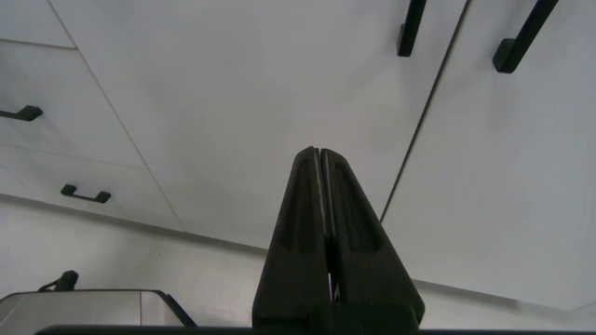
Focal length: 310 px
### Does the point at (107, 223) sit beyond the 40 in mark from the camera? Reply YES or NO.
NO

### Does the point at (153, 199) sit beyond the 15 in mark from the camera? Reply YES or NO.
YES

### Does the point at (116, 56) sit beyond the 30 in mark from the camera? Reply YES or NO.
NO

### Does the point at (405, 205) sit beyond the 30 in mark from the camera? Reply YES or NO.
NO

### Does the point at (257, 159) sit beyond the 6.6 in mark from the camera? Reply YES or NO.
YES

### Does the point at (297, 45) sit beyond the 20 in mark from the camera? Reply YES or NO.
NO

